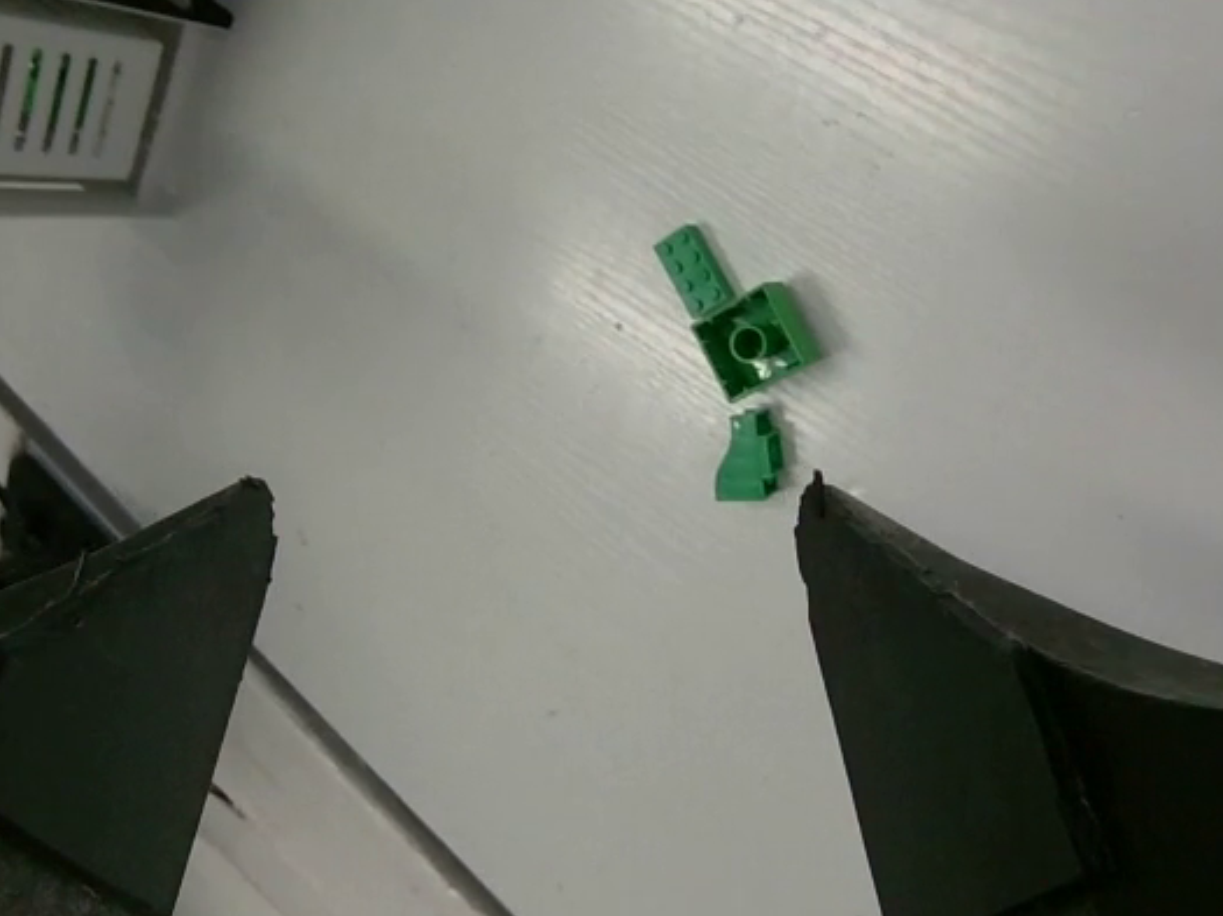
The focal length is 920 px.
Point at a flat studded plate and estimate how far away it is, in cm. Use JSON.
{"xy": [690, 269], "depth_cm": 33.9}
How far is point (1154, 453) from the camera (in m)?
0.277
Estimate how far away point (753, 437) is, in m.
0.330
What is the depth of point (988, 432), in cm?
30.1
